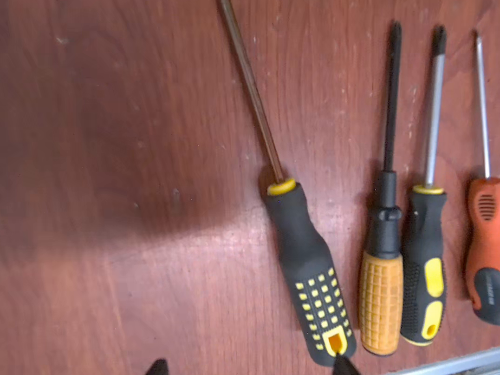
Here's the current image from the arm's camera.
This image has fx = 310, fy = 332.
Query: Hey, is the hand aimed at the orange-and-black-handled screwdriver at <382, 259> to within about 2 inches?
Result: Nope
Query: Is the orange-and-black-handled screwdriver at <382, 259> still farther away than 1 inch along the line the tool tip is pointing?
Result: Yep
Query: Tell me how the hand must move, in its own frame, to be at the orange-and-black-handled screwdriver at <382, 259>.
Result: Right by 2.7 inches / down by 0.8 inches / forward by 2.8 inches
